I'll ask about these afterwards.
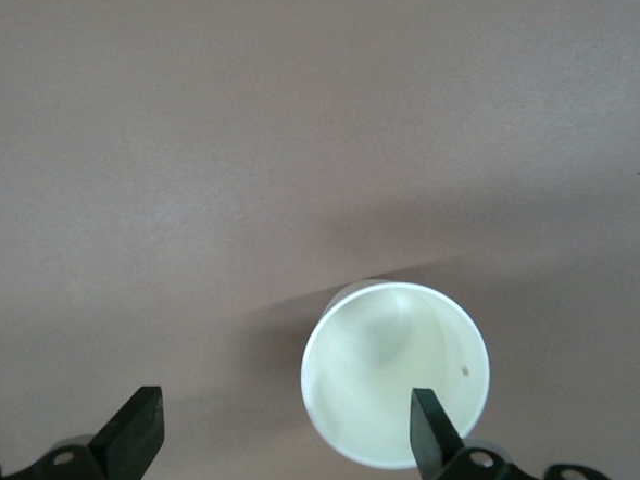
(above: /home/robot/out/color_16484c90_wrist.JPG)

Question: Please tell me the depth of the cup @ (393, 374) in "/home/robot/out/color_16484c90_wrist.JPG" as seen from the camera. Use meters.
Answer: 0.243 m

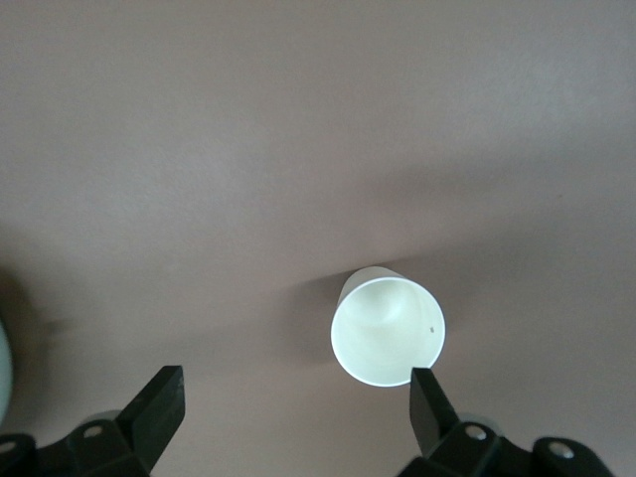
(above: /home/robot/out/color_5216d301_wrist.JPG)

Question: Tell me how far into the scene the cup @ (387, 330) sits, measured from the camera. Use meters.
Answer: 0.336 m

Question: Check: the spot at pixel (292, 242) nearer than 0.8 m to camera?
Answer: yep

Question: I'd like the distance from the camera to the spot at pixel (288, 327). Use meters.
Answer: 0.349 m

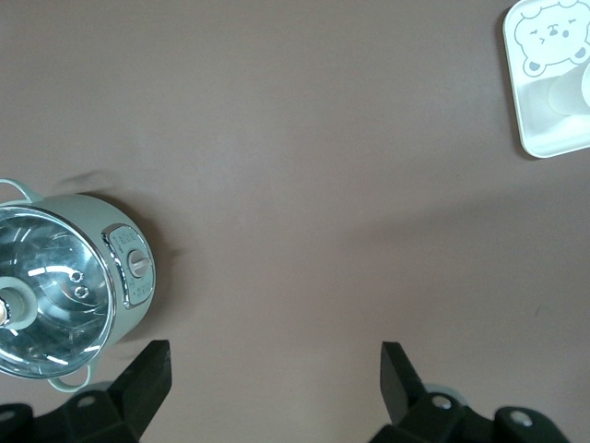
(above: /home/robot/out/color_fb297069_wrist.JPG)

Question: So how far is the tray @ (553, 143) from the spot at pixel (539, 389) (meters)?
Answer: 0.400 m

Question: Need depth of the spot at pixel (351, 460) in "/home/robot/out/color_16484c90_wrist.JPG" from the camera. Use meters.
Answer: 0.257 m

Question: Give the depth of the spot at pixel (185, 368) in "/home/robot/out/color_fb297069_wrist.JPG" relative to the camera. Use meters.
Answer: 0.625 m

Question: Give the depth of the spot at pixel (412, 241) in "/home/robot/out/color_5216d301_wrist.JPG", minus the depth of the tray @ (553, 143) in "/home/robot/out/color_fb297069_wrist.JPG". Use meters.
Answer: -0.187 m

